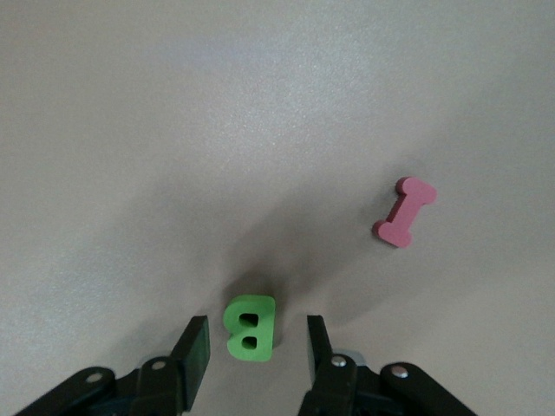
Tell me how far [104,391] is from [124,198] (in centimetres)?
8.7

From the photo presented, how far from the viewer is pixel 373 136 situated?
0.516 feet

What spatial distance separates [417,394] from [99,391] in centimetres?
9.4

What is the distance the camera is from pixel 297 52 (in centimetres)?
15.2

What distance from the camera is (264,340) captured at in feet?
0.534

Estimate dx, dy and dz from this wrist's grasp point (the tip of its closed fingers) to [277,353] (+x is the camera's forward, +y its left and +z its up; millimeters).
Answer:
(7, -10, -14)

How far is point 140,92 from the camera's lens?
154 mm

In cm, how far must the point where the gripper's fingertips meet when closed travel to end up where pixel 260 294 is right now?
1.8

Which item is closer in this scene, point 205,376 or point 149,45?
point 149,45

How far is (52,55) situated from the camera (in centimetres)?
15.2

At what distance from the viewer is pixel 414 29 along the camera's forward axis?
0.151 meters

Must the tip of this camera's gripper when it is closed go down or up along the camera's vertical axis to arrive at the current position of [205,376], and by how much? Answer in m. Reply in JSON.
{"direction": "down", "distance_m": 0.027}

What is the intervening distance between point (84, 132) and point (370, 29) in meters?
0.141

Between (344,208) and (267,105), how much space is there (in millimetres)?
61

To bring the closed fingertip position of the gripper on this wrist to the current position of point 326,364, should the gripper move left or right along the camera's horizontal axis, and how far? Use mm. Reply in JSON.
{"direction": "right", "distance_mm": 27}

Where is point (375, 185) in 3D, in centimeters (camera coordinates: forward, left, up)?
(16.0, -4.6, 1.1)

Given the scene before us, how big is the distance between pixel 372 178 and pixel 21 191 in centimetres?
16.8

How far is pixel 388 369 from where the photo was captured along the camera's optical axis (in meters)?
0.108

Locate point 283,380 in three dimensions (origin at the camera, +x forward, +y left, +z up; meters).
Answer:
(0.173, -0.002, -0.089)

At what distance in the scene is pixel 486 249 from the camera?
16.5 cm

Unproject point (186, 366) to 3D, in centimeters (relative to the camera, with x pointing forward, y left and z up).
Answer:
(12.1, 3.4, -5.7)

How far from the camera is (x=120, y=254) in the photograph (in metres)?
0.164

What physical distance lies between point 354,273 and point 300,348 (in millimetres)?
48

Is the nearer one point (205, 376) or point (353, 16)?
point (353, 16)
